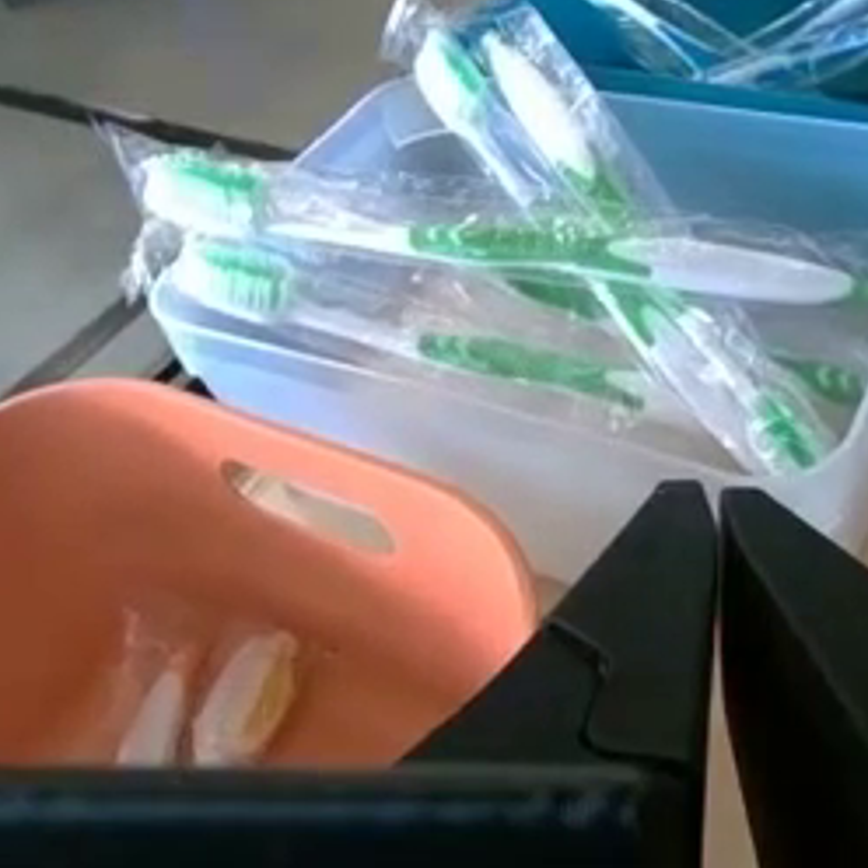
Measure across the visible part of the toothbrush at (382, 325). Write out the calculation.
True size: about 12.8 cm
Edge pixels: (181, 261), (664, 416)
Size in the image = sqrt((664 - 181)^2 + (416 - 261)^2) = 507 px
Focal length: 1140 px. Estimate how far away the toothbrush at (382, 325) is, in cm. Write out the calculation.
Depth = focal length * true size / size in the image = 1140 * 12.8 / 507 = 28.8 cm
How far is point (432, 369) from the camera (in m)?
0.297
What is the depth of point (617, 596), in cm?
8.0
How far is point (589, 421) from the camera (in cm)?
28.9
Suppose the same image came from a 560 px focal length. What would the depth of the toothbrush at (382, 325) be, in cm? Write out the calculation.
Depth = focal length * true size / size in the image = 560 * 12.8 / 507 = 14.1 cm
